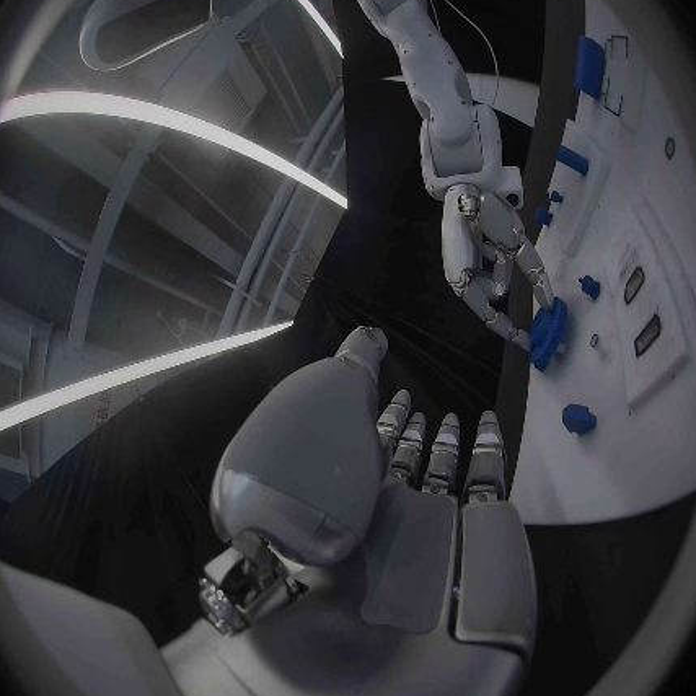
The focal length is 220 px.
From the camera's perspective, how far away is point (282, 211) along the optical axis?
2225mm

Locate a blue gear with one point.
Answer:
(546, 336)

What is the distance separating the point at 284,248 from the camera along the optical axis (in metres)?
2.440

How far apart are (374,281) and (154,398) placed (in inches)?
51.97

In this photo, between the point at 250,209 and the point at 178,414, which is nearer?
the point at 178,414

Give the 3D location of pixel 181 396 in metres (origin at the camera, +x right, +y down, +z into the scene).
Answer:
(-0.737, 0.179, 0.798)

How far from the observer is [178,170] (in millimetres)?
1418

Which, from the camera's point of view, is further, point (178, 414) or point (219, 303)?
point (219, 303)

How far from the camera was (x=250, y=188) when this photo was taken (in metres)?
2.058

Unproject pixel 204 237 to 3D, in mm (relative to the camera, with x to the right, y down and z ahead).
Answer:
(-1404, -870, 1768)

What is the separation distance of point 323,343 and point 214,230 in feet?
5.492

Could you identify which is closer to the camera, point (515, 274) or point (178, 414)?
point (515, 274)

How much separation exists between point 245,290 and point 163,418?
1.624 metres

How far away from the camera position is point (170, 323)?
1834 millimetres

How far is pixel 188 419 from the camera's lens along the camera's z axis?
0.730 metres

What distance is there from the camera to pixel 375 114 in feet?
3.417

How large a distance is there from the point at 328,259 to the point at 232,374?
3.274ft

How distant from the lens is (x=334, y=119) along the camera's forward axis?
2.190 metres
